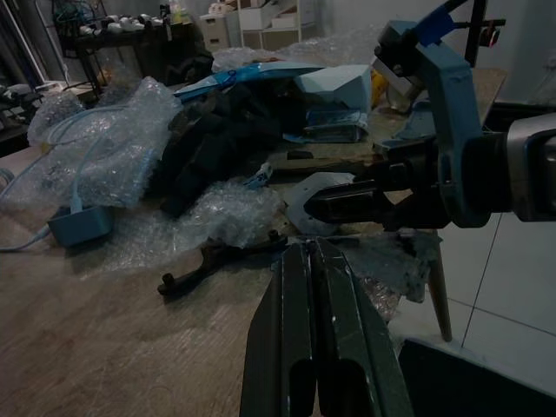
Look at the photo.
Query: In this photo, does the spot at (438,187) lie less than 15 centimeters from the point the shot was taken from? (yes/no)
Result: no
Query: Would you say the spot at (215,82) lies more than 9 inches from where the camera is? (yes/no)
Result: yes
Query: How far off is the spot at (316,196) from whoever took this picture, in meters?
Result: 0.273 meters
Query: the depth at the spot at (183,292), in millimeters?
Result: 249 millimeters
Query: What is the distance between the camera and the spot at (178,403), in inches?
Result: 7.1 inches
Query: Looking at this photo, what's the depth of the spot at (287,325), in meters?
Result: 0.072 meters
